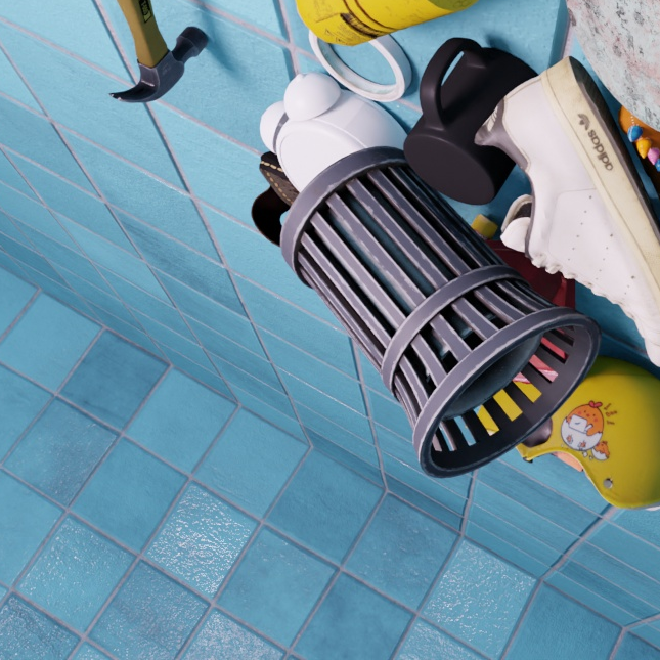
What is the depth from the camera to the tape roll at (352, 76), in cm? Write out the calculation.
Edge pixels: (319, 61), (411, 64)
Actual span across the view ≈ 7.6 cm
Apparent span = √((411 − 319)² + (64 − 61)²) = 92 px
Focal length ≈ 940 px
Depth = focal length × actual span ÷ apparent span = 940 × 7.6 ÷ 92 = 77.7 cm
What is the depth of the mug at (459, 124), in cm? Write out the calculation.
Edge pixels: (486, 47), (448, 197)
Actual span across the view ≈ 11.3 cm
Apparent span = √((486 − 448)² + (197 − 47)²) = 155 px
Depth = focal length × actual span ÷ apparent span = 940 × 11.3 ÷ 155 = 68.5 cm
